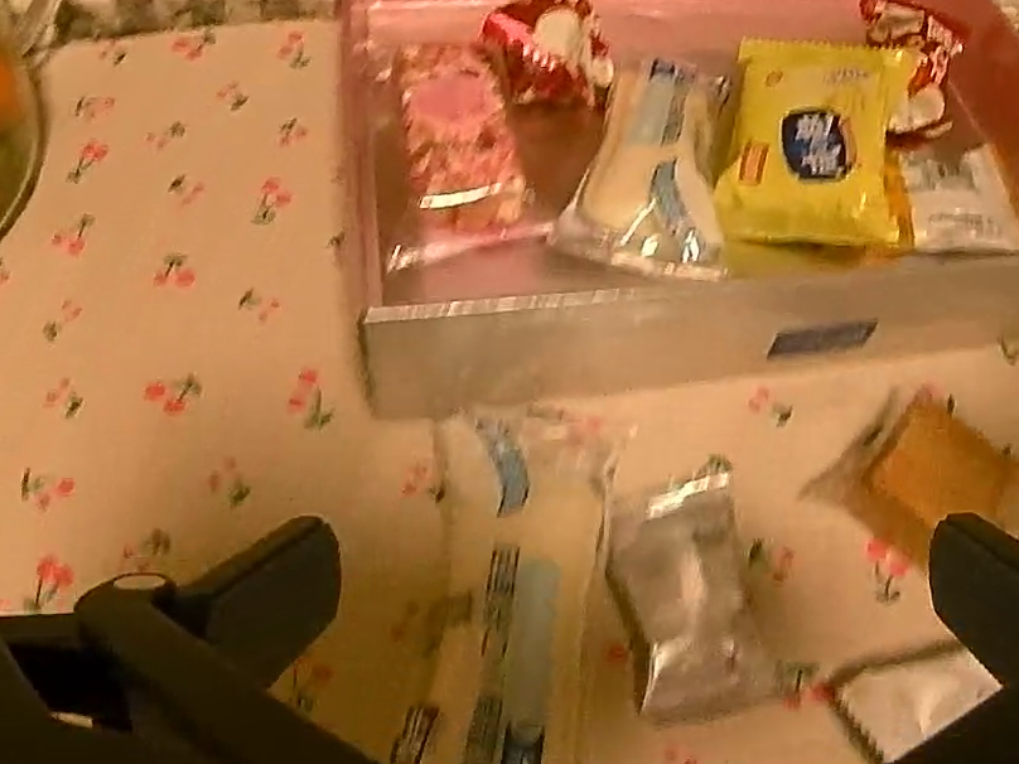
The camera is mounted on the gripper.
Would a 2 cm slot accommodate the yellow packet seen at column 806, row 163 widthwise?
no
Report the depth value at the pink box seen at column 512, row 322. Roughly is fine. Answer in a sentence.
The distance from the camera to the pink box seen at column 512, row 322 is 0.23 m.
